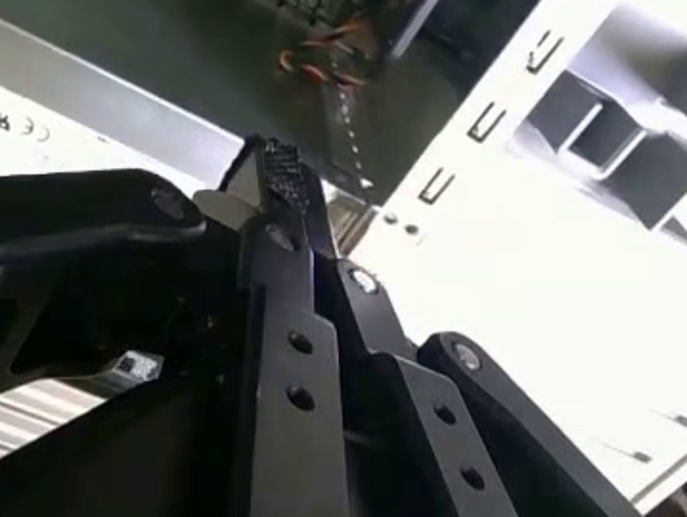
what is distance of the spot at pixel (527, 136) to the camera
39.7 centimeters.

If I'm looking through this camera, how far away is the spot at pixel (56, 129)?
20.7 centimeters.

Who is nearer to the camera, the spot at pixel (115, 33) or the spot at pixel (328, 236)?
The spot at pixel (328, 236).

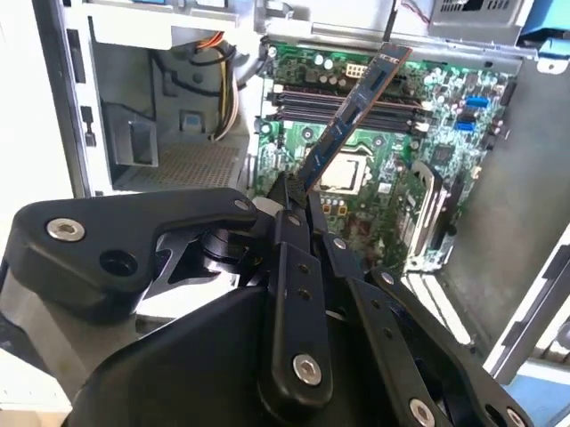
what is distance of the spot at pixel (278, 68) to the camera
33.3 centimeters.

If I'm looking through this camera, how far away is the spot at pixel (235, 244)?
10.7 centimeters.

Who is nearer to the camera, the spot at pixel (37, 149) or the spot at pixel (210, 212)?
The spot at pixel (210, 212).

